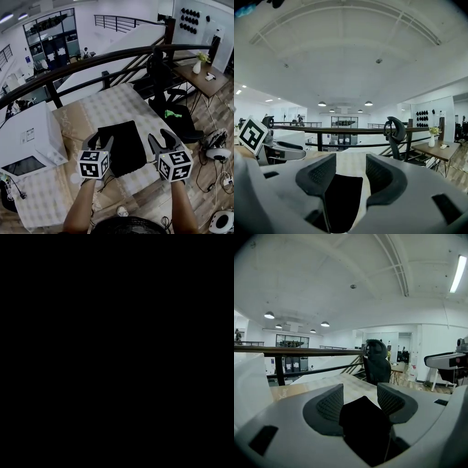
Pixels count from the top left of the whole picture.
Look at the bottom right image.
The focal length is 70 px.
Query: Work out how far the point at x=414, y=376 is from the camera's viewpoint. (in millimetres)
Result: 1834 millimetres
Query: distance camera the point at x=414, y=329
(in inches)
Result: 107.2 inches
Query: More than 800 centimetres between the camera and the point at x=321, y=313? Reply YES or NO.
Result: NO
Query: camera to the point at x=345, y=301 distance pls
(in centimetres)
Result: 309.3 centimetres
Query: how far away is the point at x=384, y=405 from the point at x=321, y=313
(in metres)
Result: 5.097 metres
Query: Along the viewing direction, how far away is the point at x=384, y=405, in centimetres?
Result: 7.0 centimetres
